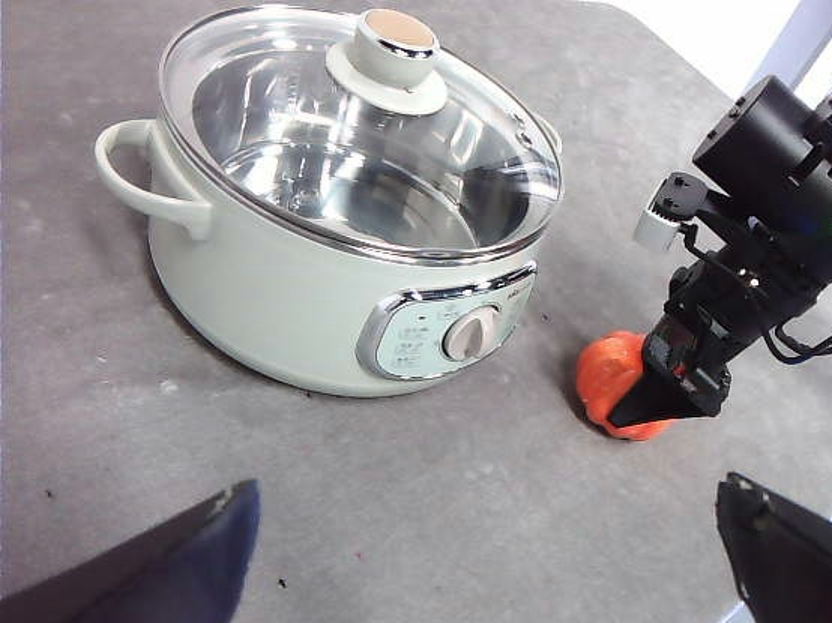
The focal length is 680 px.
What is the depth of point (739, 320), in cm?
42.9
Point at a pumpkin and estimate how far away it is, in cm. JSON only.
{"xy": [610, 379], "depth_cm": 48.0}
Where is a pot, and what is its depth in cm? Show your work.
Pixel: (254, 284)
Edge pixels: (159, 65), (511, 329)
Span in the image = √((511 − 159)² + (329 − 65)²) = 440 px
True span ≈ 24.4 cm
Depth = focal length × true span ÷ span in the image = 680 × 24.4 ÷ 440 = 37.7 cm
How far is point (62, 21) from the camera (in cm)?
59.7
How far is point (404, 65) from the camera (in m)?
0.366
